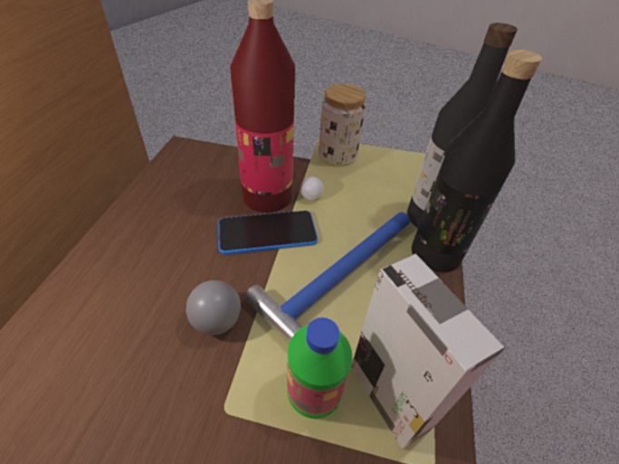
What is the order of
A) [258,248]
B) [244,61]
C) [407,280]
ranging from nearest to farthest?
[407,280], [244,61], [258,248]

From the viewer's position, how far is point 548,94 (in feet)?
7.89

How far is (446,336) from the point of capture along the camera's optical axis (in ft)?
0.93

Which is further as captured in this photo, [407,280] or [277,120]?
[277,120]

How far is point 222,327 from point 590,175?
2025mm

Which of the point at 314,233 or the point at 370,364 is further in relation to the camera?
the point at 314,233

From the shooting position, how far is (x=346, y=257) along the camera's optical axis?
1.797 feet

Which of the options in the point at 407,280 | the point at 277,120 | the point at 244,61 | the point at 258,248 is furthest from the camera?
the point at 258,248

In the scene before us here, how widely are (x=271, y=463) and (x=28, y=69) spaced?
60.9cm

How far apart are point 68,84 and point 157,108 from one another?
1.63 meters

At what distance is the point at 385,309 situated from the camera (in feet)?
1.11

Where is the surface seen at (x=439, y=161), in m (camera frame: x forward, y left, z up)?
(0.536, -0.181, 0.099)

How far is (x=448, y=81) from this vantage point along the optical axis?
2473mm

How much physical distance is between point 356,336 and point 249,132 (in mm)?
313

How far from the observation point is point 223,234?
586 millimetres

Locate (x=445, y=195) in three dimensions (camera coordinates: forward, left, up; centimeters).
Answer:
(48.3, -17.0, 4.6)

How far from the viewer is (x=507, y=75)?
38.4cm

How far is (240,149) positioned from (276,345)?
0.948 ft

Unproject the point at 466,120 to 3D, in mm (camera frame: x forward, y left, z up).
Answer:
(486, -199, 141)

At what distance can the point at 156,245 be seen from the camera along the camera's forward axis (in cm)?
57.5

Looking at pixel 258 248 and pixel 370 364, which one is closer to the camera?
pixel 370 364

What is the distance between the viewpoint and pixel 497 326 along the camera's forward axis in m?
1.25

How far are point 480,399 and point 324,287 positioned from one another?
836mm
